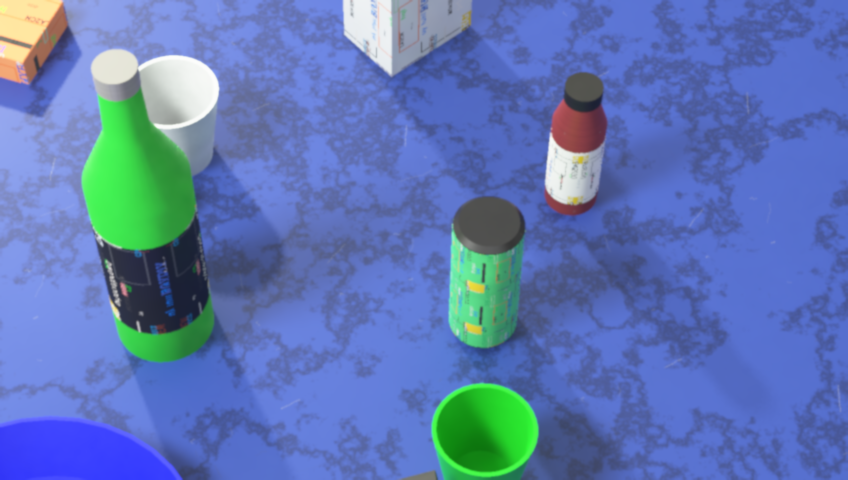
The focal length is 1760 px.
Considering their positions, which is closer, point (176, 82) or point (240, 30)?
point (176, 82)

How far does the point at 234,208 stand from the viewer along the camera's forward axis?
1.444 meters

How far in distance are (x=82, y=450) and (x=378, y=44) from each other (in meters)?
0.449

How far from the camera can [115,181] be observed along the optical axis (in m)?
1.192

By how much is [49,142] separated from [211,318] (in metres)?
0.239

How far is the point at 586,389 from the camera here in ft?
4.417

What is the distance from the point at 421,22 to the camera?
1.505m

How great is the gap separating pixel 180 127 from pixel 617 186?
364 mm

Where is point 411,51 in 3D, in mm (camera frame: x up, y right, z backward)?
(164, -11, -1524)

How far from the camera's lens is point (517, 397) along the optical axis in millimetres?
1252

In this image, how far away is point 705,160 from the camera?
4.851 ft

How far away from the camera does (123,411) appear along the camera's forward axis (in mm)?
1331

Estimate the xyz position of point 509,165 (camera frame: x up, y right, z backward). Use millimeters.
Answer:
(63, 72, -1473)

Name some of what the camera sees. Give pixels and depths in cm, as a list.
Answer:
- cup (180, 102): 146.8 cm
- bottle (576, 146): 137.1 cm

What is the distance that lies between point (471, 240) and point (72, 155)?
0.399 metres

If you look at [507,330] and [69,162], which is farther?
[69,162]

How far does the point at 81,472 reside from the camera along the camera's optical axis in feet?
4.236
